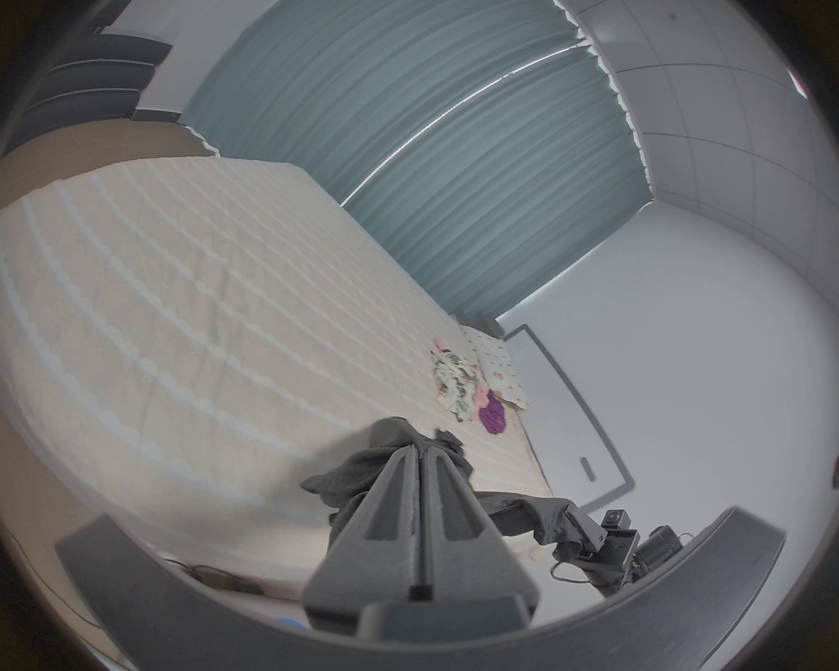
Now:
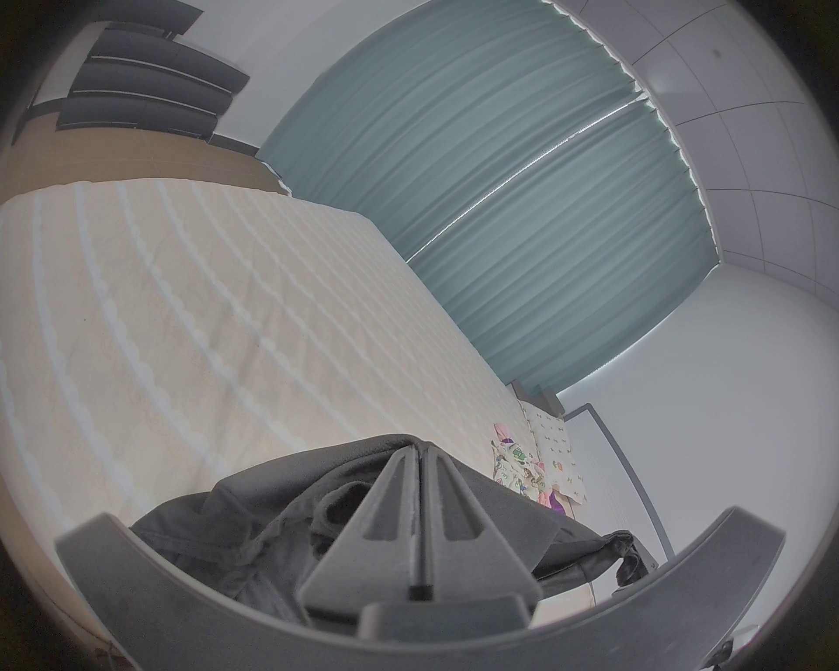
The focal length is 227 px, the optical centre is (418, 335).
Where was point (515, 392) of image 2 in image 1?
[458, 319]
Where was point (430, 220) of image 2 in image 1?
[362, 162]
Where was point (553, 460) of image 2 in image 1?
[494, 371]
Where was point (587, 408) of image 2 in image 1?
[524, 328]
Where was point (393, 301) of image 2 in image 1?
[330, 239]
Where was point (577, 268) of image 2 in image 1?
[507, 201]
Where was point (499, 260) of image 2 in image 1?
[432, 196]
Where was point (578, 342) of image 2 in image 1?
[512, 269]
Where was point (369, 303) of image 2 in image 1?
[308, 241]
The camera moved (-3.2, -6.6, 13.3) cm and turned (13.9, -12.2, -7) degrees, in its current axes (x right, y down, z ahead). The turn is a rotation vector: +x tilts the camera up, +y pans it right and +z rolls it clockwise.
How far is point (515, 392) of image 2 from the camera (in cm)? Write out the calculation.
In image 1: (458, 319)
Lens distortion: small
With the camera's turn undone = (458, 319) rotated by (-13.9, 12.2, 7) degrees = (510, 384)
Disparity in y = 384 - 392 = -8 px, too small to triangulate
Estimated depth ~ 176.3 cm
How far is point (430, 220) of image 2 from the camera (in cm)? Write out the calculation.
In image 1: (362, 162)
Lens distortion: too large to triangulate
Estimated depth ~ 145.8 cm
